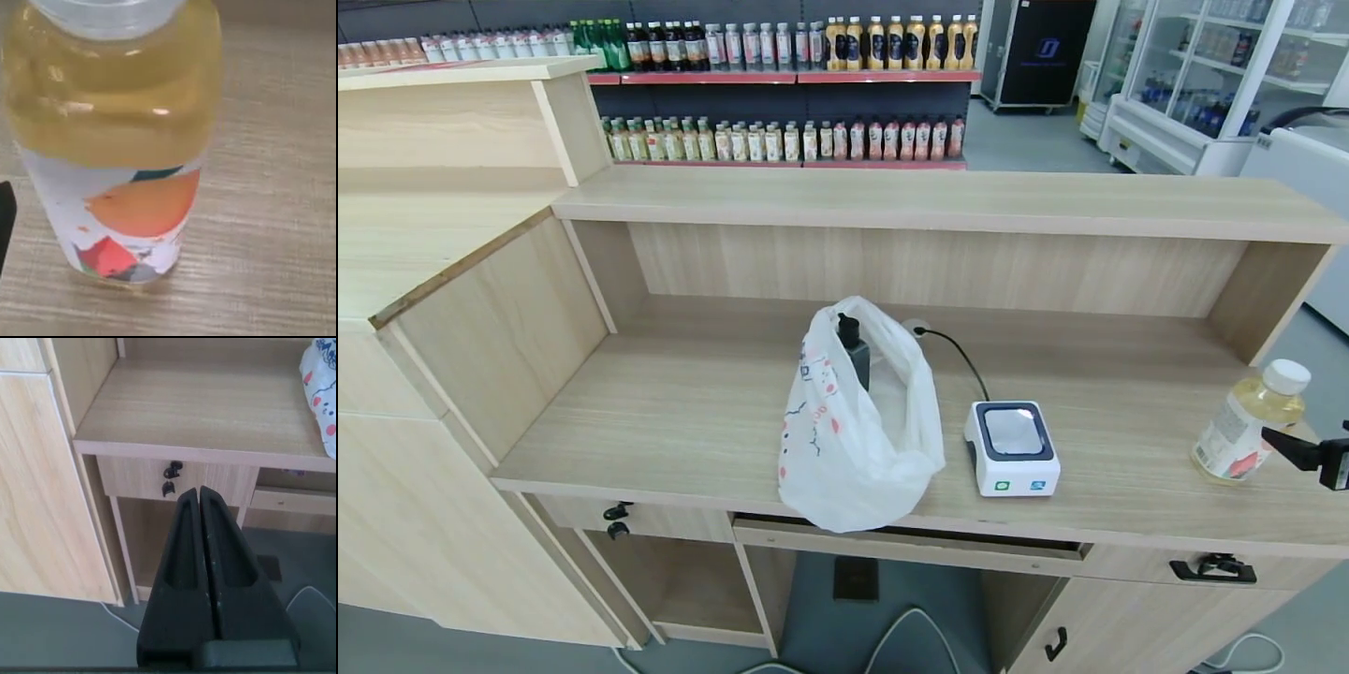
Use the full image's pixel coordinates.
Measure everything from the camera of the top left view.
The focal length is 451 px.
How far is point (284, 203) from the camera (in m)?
0.283
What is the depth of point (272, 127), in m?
0.305
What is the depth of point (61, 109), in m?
0.117
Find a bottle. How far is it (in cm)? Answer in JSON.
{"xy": [115, 123], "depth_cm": 12.0}
